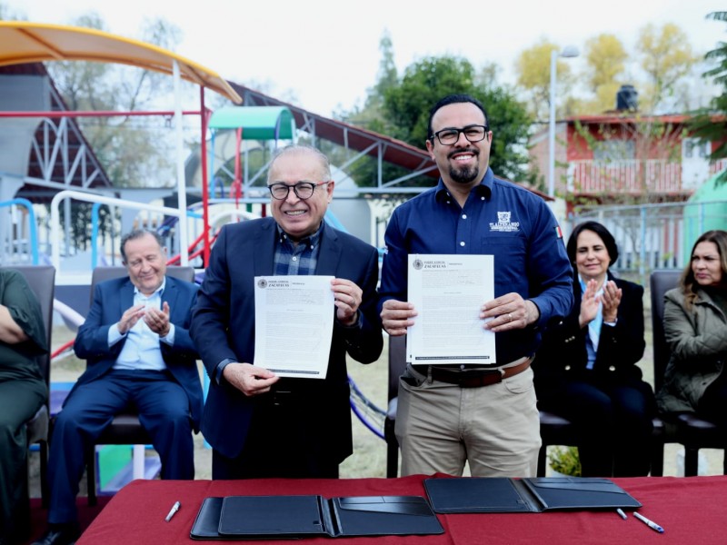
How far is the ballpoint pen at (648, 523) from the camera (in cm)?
168.1
